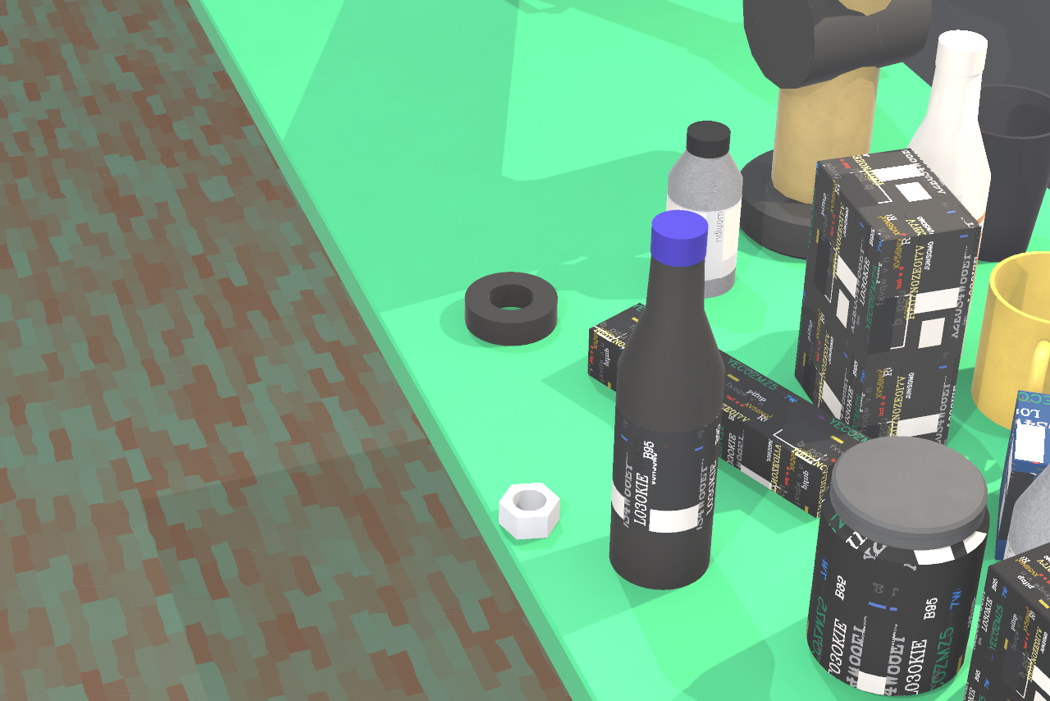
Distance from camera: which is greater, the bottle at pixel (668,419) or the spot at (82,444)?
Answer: spot at (82,444)
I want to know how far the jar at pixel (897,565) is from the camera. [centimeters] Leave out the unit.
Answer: 104
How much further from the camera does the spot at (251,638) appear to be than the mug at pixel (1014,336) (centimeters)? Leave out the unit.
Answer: 107
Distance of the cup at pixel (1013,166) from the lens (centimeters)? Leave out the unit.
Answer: 141
